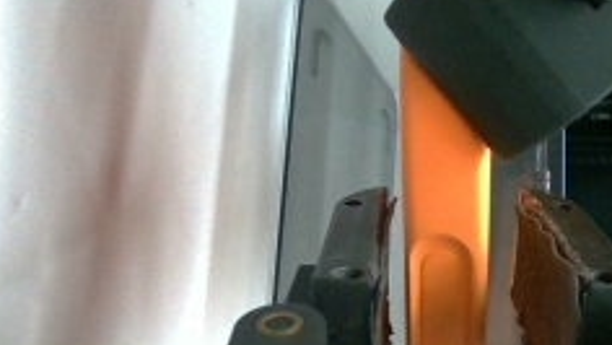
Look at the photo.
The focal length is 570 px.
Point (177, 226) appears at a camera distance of fifteen centimetres.
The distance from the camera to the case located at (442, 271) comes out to eight centimetres.
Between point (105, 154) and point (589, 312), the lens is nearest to point (589, 312).
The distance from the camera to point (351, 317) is seven centimetres.
